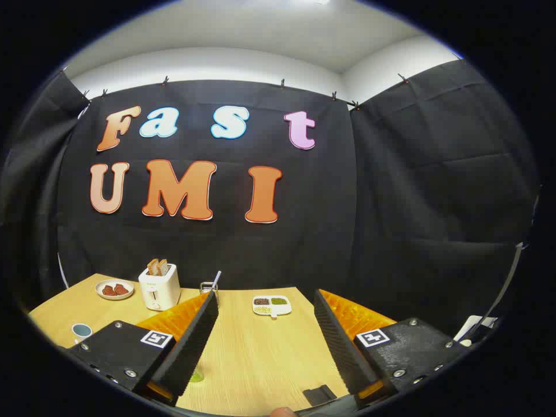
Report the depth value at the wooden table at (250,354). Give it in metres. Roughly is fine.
0.37

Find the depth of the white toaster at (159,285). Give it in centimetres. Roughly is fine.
51

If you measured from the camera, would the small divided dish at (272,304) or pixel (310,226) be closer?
small divided dish at (272,304)

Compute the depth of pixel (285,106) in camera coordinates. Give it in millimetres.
1008

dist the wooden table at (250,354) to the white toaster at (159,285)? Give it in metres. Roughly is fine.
0.40

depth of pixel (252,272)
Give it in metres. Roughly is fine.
0.88

